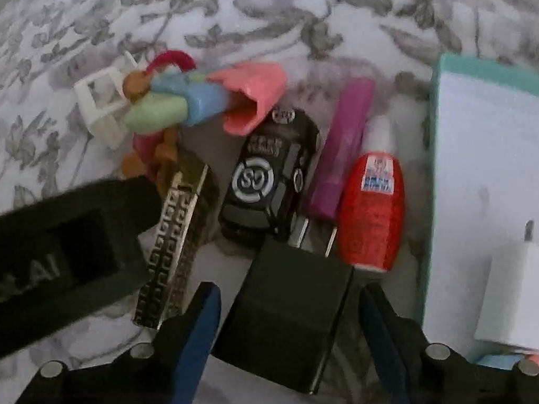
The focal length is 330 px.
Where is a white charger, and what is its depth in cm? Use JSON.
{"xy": [526, 296], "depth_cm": 9.7}
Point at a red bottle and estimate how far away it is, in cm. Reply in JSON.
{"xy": [371, 212], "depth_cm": 13.0}
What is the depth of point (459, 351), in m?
0.118
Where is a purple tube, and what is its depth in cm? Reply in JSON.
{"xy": [345, 149], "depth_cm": 14.8}
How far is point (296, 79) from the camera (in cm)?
18.3
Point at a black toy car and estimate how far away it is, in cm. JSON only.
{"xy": [271, 175], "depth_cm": 13.4}
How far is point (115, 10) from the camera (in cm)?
25.8
